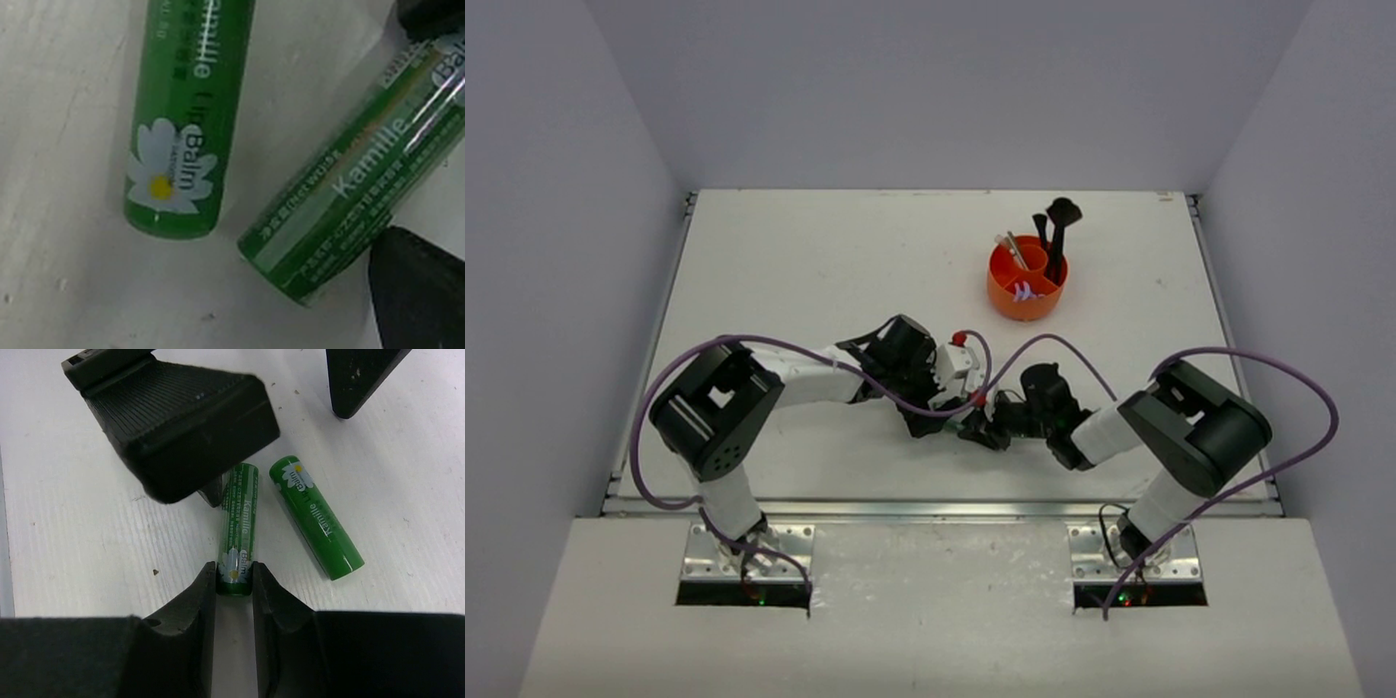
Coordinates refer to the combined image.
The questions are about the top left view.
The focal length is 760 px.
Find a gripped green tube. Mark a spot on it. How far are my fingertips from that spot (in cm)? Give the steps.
Where the fingertips would meet: pixel (137, 247), depth ≈ 14.9 cm
Gripped green tube: pixel (398, 154), depth ≈ 13.2 cm
Ahead = object depth - fingertip depth = 13.2 - 14.9 = -1.7 cm
Right of the fingertips ≈ 4.6 cm
Down from the fingertips ≈ -1.8 cm
Distance = √(ahead² + right² + down²) = √((-1.7)² + 4.6² + (-1.8)²) = 5.2 cm
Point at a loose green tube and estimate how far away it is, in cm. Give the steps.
Location: (198, 45)
Opposite edges: (146, 32), (246, 47)
Span in pixels = √((246 - 146)² + (47 - 32)²) = 101 px
True span ≈ 1.7 cm
Depth = focal length · true span / span in pixels = 760 · 1.7 / 101 = 12.8 cm
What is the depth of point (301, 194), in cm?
13.6
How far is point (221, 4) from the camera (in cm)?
12.6
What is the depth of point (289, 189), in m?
0.139
